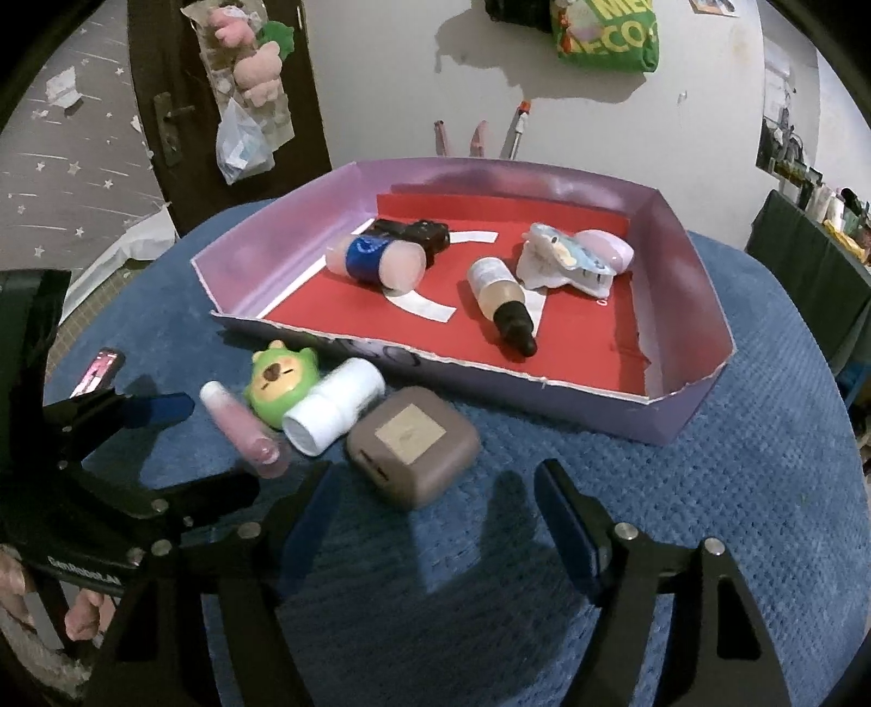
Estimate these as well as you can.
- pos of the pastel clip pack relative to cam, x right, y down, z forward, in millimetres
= (91, -77, 200)
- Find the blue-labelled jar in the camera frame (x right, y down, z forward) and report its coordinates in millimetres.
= (-41, -80, 218)
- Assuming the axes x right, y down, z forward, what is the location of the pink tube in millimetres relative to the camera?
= (-95, 28, 145)
